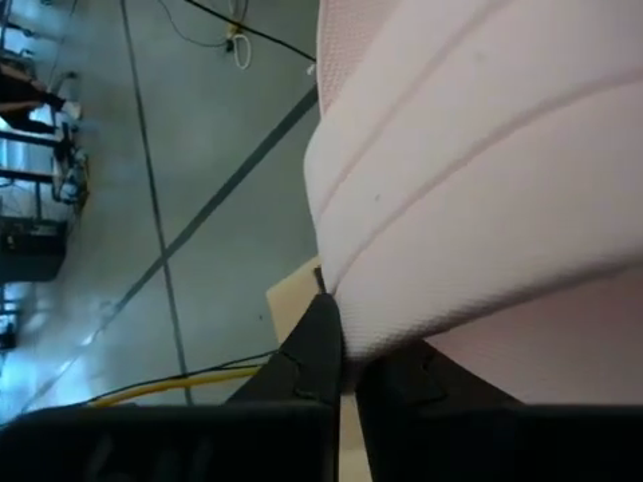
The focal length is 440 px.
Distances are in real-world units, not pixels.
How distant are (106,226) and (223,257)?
1734 mm

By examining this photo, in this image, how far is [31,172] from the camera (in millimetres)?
4062

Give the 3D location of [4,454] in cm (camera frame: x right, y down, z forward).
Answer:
(-2.6, 1.8, 3.5)

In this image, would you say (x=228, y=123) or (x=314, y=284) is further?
(x=228, y=123)

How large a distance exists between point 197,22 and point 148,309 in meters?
1.833

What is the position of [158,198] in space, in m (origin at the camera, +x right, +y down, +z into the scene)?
(-1.075, -0.278, 2.813)

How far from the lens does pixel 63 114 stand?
13.317 ft

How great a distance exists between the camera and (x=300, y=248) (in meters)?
1.820

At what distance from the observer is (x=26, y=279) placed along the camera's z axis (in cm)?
418.7

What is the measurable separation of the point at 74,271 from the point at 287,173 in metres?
3.038

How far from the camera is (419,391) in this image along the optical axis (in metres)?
0.062

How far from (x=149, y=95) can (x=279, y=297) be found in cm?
296.5

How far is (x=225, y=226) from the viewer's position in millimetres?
2235

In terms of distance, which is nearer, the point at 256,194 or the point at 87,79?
the point at 256,194

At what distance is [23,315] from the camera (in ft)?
16.307

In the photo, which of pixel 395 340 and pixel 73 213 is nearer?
pixel 395 340

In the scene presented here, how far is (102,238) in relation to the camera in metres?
3.497

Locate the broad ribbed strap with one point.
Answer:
[409,268]
